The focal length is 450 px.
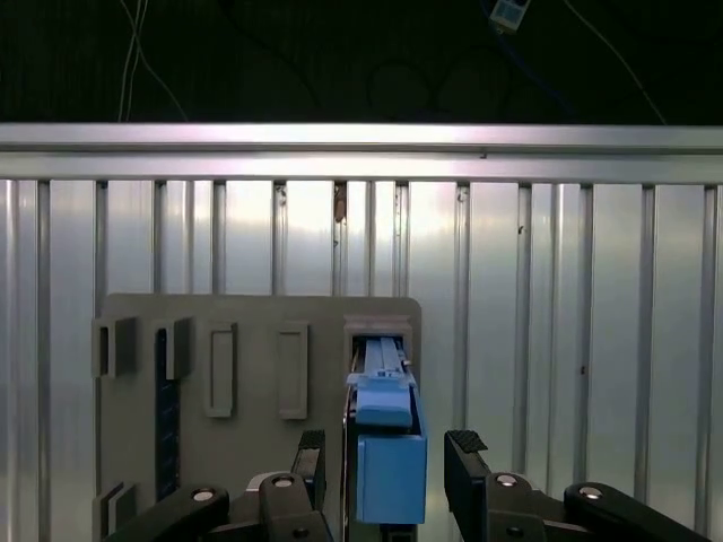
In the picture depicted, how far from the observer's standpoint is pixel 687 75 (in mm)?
1112

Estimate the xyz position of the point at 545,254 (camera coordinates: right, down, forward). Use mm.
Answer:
(122, -14, 293)

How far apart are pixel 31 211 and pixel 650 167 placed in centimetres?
41.1

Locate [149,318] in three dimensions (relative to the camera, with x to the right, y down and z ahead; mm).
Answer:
(-135, 28, 289)

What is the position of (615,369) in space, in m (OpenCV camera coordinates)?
(0.169, 0.062, 0.293)

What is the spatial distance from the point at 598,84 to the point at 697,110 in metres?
0.260

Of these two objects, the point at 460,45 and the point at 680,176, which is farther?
the point at 460,45

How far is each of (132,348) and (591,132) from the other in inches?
12.82

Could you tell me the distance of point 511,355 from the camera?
29.4 centimetres

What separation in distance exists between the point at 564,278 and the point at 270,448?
0.724ft

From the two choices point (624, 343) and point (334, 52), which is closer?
point (624, 343)

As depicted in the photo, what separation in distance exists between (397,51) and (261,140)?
0.965 metres

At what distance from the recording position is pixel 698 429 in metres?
0.293

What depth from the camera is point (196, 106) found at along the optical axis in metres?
1.141

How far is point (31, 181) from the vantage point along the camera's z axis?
29.9 cm

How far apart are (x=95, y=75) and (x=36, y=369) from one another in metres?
1.130

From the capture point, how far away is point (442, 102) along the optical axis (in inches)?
44.03

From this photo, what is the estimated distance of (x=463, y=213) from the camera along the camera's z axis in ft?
0.973

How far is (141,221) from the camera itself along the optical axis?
298mm

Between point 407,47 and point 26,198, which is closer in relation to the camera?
point 26,198

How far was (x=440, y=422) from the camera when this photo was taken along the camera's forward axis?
294 mm
